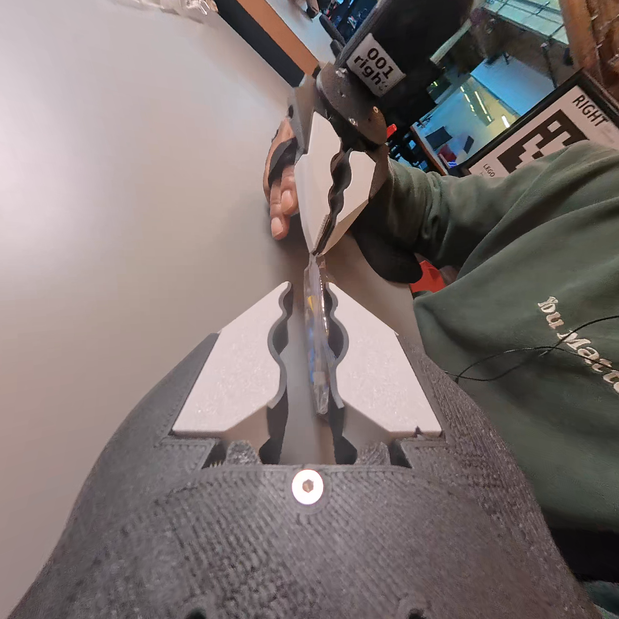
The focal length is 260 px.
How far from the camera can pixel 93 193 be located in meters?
0.16

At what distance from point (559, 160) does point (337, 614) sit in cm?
49.5

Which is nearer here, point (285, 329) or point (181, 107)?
point (285, 329)

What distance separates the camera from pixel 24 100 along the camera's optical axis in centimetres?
15.6

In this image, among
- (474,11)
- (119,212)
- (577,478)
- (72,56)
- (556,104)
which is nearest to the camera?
(119,212)

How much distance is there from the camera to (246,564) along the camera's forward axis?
4.1 cm

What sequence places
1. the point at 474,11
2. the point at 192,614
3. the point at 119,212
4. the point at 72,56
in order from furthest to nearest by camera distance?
the point at 474,11 → the point at 72,56 → the point at 119,212 → the point at 192,614

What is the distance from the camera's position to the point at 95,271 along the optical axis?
0.14 meters

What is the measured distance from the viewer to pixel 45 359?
11.1cm

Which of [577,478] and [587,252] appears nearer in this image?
[577,478]

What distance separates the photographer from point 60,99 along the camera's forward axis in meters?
0.17

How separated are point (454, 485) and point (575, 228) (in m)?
0.40

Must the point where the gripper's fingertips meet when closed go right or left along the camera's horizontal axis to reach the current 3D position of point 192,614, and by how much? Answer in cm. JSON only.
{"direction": "left", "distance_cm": 1.7}

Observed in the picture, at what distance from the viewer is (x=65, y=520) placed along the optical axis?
9.4 centimetres

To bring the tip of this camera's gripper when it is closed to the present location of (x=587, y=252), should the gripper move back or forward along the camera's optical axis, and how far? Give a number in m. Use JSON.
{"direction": "forward", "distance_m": 0.138}

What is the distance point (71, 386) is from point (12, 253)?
6.9 centimetres

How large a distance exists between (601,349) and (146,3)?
61.6 centimetres

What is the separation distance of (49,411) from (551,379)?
391mm

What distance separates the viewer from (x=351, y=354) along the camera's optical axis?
87 millimetres

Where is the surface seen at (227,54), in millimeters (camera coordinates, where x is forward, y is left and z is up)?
(394, 124, 387)

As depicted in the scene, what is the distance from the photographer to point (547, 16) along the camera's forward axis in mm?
4279

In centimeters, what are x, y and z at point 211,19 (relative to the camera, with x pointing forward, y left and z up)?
(42.0, 15.8, 46.9)

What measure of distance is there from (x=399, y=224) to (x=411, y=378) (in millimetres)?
382

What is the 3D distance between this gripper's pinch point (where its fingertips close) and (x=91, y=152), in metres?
0.17

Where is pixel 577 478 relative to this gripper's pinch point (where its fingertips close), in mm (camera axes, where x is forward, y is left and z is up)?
(80, -241, -166)

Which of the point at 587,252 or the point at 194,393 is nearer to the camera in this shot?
the point at 194,393

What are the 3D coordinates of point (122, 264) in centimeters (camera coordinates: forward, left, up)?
(15.0, 10.8, 2.6)
